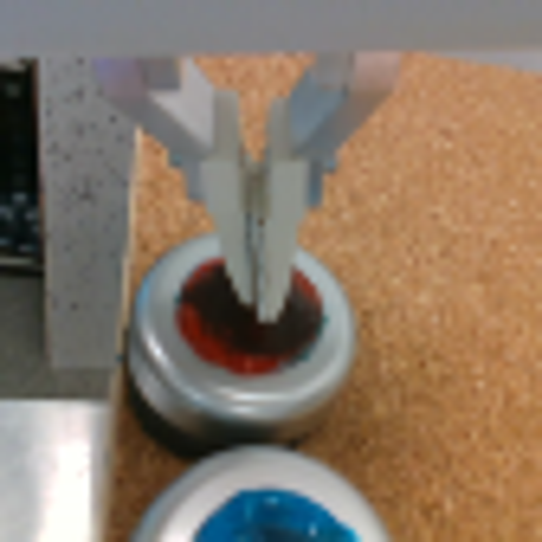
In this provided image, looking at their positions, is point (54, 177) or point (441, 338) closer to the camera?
point (441, 338)

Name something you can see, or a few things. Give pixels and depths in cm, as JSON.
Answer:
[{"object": "blue button", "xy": [267, 512], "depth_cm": 15.9}]

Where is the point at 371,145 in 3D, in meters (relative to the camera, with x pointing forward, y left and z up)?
(0.322, -0.044, 0.060)

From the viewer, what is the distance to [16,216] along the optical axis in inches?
50.83

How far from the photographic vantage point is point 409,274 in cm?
27.6

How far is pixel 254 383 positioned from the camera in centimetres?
19.0

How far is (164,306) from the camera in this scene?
200 millimetres

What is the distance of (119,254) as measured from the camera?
1134 millimetres

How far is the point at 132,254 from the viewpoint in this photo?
0.255 meters

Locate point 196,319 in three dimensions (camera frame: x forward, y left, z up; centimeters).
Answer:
(19.0, 2.3, -1.3)

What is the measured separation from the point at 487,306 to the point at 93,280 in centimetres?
97.5

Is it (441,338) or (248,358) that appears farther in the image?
(441,338)

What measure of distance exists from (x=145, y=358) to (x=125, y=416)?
27mm

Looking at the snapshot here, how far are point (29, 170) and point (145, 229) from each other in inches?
47.56

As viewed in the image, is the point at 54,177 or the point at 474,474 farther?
the point at 54,177

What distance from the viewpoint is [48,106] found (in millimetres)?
913

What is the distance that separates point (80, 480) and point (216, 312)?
0.455 m

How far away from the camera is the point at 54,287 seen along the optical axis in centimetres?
114.4
